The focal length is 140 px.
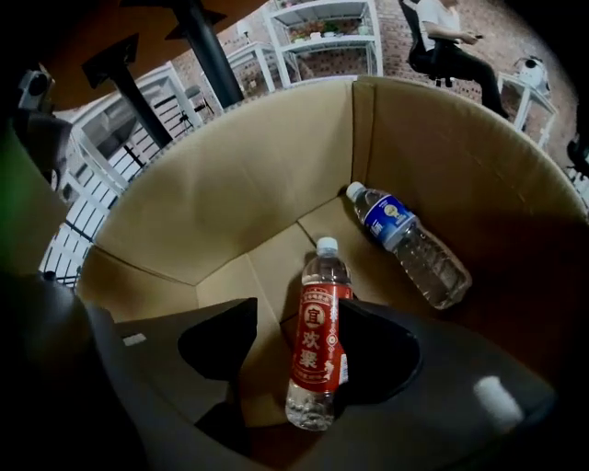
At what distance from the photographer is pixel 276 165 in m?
0.164

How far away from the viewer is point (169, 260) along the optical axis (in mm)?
171

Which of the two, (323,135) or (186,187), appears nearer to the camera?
(186,187)

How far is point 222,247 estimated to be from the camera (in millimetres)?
213

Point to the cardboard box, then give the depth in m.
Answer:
(231,194), 0.160 m

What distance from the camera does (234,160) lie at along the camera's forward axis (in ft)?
0.439

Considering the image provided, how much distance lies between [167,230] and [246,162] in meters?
0.133

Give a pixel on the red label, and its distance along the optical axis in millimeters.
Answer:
(317, 345), 110 millimeters

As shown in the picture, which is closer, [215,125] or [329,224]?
[215,125]

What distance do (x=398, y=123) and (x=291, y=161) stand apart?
14.0 centimetres

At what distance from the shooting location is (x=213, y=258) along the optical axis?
219mm

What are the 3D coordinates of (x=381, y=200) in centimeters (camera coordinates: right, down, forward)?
(11.8, -4.5, 17.1)

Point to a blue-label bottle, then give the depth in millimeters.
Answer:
(405, 241), 151 millimeters

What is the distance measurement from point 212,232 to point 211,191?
2.54 inches

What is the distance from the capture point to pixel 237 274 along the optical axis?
0.757 feet

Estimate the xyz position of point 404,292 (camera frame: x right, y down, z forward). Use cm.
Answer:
(14.7, 8.1, 15.2)

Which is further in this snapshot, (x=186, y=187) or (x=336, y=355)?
(x=186, y=187)

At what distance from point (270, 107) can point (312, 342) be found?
0.239 meters

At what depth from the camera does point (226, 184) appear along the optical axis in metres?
0.148

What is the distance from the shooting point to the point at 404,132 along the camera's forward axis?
113 mm
